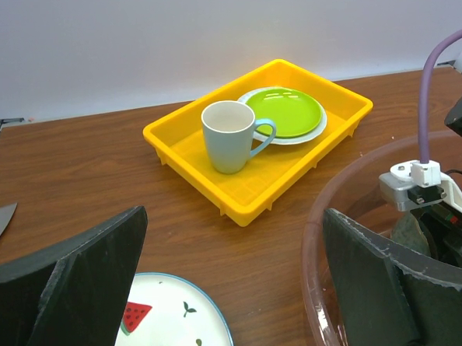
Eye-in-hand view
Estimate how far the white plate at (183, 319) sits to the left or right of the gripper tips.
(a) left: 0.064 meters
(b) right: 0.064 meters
(a)
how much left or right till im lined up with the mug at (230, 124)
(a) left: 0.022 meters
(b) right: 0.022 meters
(a)
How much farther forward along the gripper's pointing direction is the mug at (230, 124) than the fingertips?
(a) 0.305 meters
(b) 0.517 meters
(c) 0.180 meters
(a)
